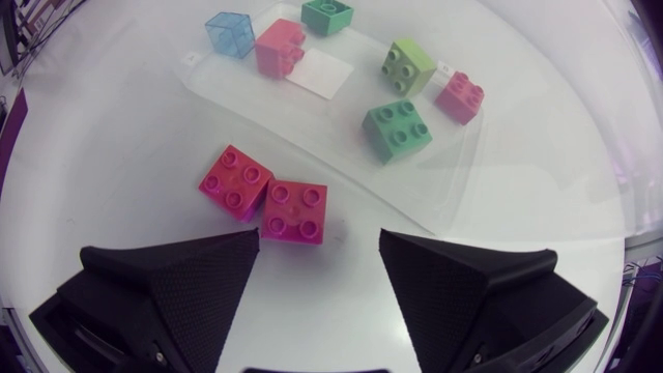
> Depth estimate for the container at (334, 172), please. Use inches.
About 5.8 inches from the camera.
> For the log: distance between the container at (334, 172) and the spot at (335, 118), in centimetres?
That's roughly 3.9 centimetres.
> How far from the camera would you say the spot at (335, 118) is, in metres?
I'd estimate 0.159 metres.
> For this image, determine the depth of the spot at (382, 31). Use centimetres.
I'd say 19.3 centimetres.
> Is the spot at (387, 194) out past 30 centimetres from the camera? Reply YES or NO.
NO.
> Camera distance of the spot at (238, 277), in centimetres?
It's 8.5 centimetres away.
